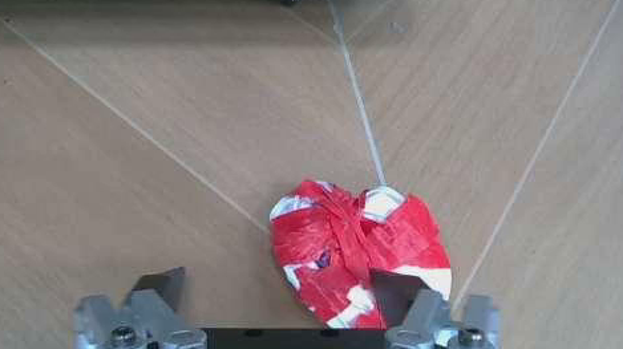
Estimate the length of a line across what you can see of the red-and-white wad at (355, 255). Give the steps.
Physical size ≈ 8.3 cm
Opposite edges: (273, 253), (449, 258)
Size in the image = √((449 − 273)² + (258 − 253)²) = 176 px
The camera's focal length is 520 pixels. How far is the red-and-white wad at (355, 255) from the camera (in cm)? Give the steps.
Depth = focal length × physical size ÷ size in the image = 520 × 8.3 ÷ 176 = 24.5 cm
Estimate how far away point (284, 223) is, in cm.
24.5
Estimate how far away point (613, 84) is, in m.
0.38
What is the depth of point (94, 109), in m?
0.29
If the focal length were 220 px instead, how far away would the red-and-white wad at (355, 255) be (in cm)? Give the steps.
Depth = focal length × physical size ÷ size in the image = 220 × 8.3 ÷ 176 = 10.4 cm
